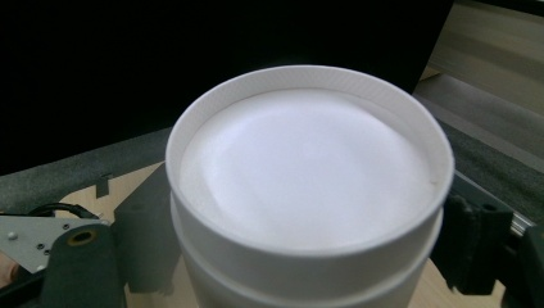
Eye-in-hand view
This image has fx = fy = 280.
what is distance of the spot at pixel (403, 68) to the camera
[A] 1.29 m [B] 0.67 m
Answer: A
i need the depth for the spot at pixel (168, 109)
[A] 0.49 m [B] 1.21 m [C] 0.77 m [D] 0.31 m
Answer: B
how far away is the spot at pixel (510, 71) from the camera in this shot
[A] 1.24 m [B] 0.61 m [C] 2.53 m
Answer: A
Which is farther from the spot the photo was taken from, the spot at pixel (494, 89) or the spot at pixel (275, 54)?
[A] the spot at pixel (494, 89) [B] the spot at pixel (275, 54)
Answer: A
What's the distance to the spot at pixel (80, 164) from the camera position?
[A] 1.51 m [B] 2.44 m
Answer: A
